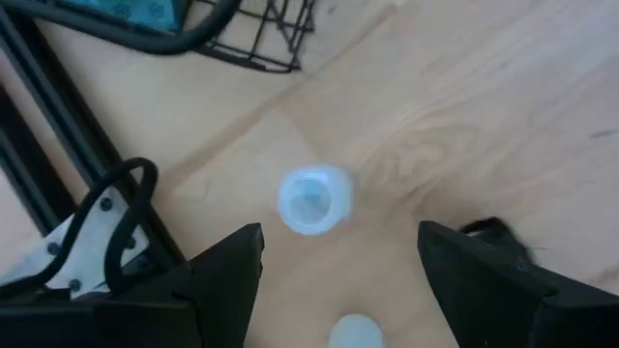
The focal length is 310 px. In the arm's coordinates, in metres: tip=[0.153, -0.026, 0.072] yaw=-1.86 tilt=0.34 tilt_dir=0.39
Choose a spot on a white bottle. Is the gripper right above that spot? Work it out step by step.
White bottle: at (314, 201)
Going straight down, the gripper lands at: (360, 195)
Offset right in the picture ~ -0.018 m
Offset up in the picture ~ 0.004 m
Picture right, in the arm's axes = (cos(yaw), sin(yaw)) = (cos(-1.86), sin(-1.86)) = (-0.285, -0.958)
Picture up, in the arm's axes = (-sin(yaw), cos(yaw)) = (0.958, -0.285)
Move = offset right * picture right + offset up * picture up = -0.018 * (-0.285, -0.958) + 0.004 * (0.958, -0.285) = (0.009, 0.016) m
Goal = tip + move = (0.153, -0.026) + (0.009, 0.016) = (0.162, -0.010) m
Length of the move = sqrt(0.009**2 + 0.016**2) = 0.018 m
Lined up (within 0.02 m)? 0.018 < 0.02, so yes
